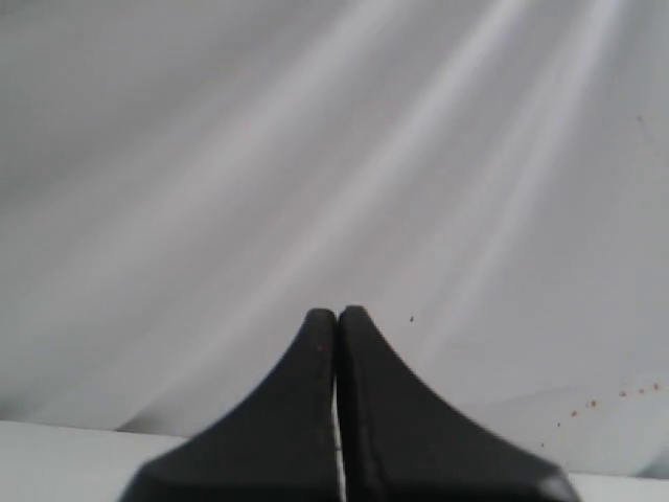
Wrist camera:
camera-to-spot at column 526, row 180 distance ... 26.1 inches
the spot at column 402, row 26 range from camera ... 24.9 inches
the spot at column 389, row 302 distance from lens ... 27.2 inches
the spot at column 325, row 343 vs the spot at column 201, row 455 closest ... the spot at column 201, row 455
